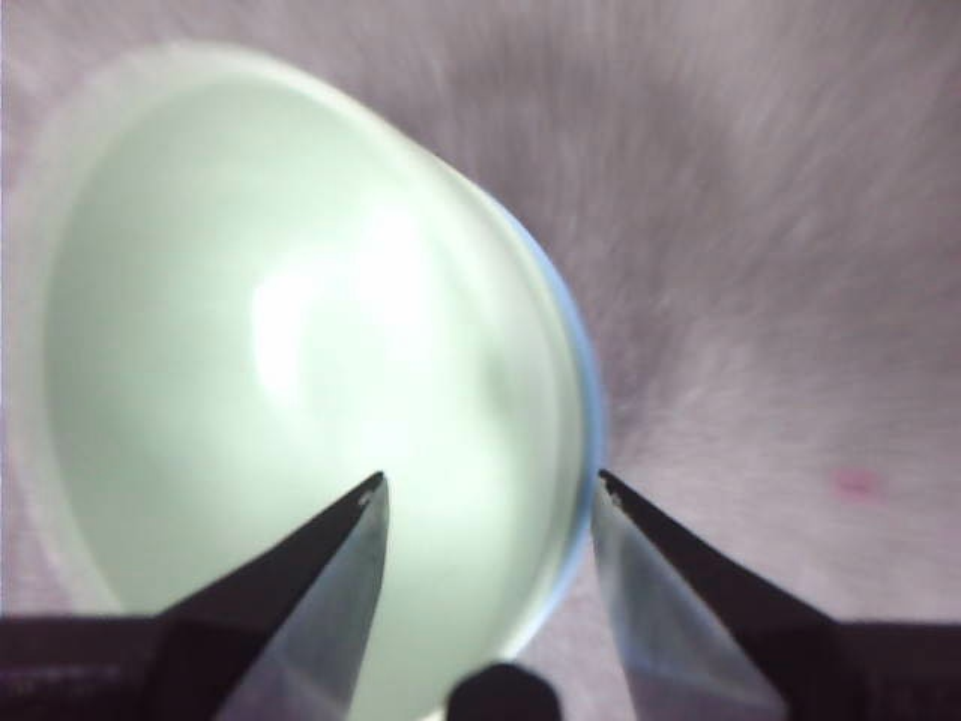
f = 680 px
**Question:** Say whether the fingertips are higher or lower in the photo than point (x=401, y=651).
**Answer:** higher

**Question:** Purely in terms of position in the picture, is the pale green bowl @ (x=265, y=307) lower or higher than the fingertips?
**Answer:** higher

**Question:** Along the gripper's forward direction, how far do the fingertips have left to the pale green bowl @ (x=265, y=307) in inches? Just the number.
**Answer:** 3.3

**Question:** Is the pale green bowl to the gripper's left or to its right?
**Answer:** left

